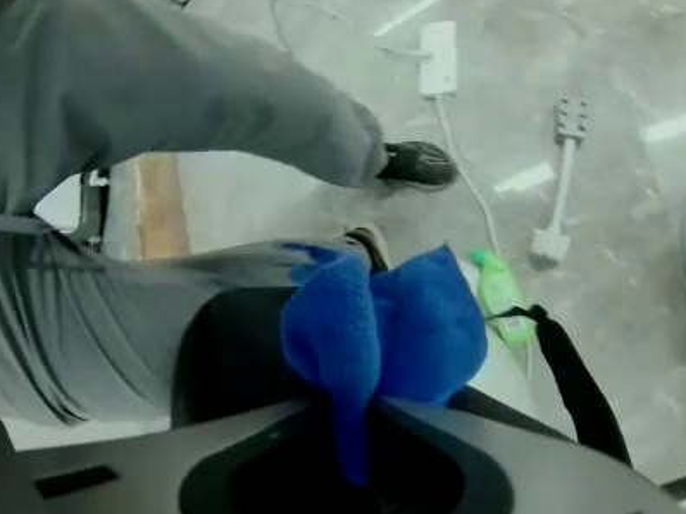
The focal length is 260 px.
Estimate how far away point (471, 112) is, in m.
0.530
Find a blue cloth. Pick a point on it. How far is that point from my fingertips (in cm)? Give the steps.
Where the fingertips would meet: at (336, 392), depth ≈ 10.7 cm
Blue cloth: at (402, 332), depth ≈ 10.5 cm
Ahead = object depth − fingertip depth = 10.5 − 10.7 = -0.2 cm
Right of the fingertips ≈ 2.8 cm
Down from the fingertips ≈ -2.7 cm
Straight-line distance = √(ahead² + right² + down²) = √((-0.2)² + 2.8² + (-2.7)²) = 3.9 cm
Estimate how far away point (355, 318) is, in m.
0.100
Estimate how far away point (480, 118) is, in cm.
52.3
